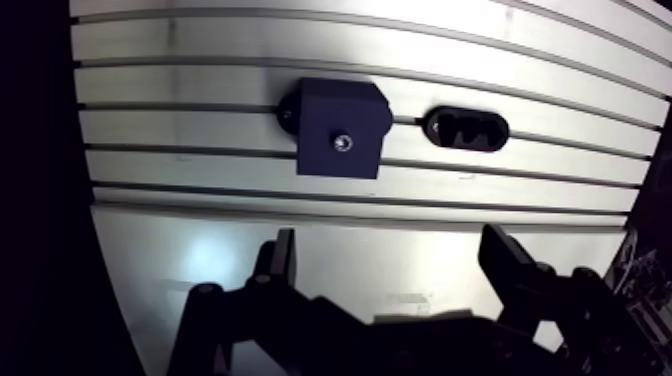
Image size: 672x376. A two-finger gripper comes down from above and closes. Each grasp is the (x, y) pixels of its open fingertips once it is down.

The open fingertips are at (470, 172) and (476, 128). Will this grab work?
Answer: No

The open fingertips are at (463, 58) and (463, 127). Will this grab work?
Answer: No

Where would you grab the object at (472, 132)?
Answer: [[466, 153], [470, 107]]

